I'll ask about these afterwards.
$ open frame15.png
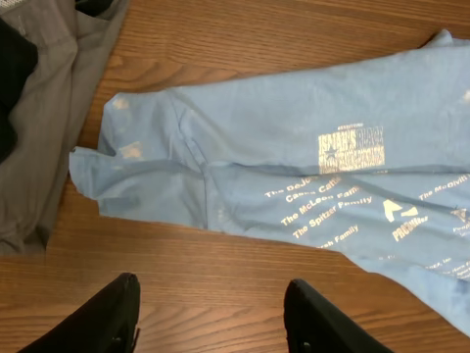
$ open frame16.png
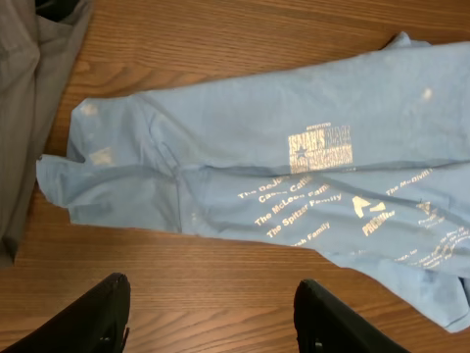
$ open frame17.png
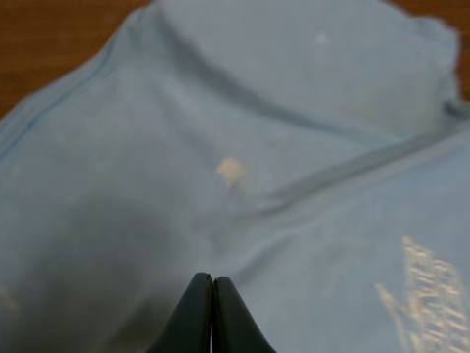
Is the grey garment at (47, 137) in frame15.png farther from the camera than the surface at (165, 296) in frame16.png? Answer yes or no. no
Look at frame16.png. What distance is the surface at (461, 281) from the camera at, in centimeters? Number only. 47.3
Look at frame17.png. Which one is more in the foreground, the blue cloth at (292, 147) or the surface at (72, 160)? surface at (72, 160)
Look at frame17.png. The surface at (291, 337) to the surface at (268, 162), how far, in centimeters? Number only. 9.3
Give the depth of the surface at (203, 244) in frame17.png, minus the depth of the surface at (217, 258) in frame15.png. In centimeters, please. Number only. -22.2
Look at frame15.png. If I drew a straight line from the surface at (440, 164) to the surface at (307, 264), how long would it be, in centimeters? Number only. 22.3
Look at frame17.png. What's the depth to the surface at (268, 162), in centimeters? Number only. 18.8
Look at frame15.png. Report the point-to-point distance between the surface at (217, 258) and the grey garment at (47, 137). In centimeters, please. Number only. 22.8
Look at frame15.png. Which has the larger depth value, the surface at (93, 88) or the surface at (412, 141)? surface at (412, 141)
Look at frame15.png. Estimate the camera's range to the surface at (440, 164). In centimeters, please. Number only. 43.7
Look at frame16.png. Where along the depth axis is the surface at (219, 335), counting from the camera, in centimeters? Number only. 39.7
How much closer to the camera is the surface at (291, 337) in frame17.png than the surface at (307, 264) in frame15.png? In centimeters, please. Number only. 25.0
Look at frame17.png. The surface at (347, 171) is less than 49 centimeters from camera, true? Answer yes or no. yes
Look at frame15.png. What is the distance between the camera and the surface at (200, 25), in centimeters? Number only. 35.8
